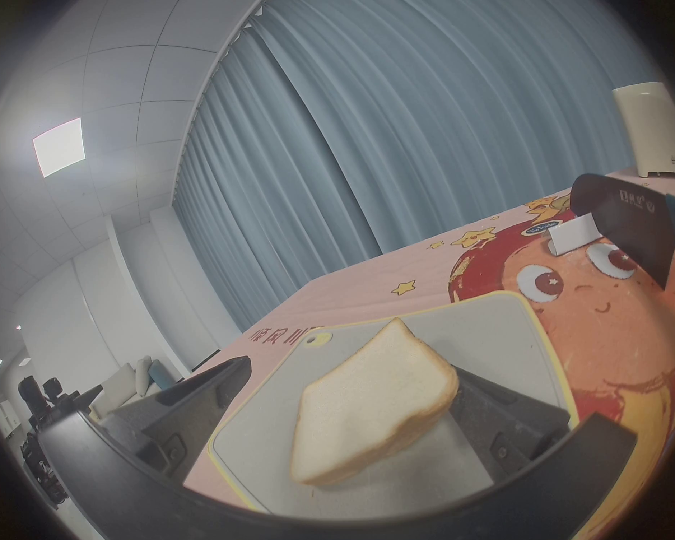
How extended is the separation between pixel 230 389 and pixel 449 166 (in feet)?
3.04

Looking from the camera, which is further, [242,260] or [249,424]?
[242,260]

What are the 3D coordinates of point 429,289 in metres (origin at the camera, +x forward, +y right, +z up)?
(0.207, 0.110, -0.023)

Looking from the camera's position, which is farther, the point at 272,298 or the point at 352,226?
the point at 272,298

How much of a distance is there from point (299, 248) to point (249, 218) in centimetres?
58.4

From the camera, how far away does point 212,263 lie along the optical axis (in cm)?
238.4

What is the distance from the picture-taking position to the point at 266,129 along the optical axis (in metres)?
1.03

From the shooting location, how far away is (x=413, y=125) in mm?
643

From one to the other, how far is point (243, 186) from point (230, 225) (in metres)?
0.51

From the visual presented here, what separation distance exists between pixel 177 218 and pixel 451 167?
3.88 metres

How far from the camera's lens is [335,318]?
26.6 cm

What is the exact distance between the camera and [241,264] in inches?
74.00

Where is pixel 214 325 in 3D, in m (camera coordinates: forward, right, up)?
(2.749, -2.079, -0.939)

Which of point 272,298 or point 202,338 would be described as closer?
point 272,298

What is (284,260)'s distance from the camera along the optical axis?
4.887 feet

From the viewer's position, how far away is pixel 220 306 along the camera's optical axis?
2.87m

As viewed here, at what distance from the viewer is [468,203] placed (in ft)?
2.23

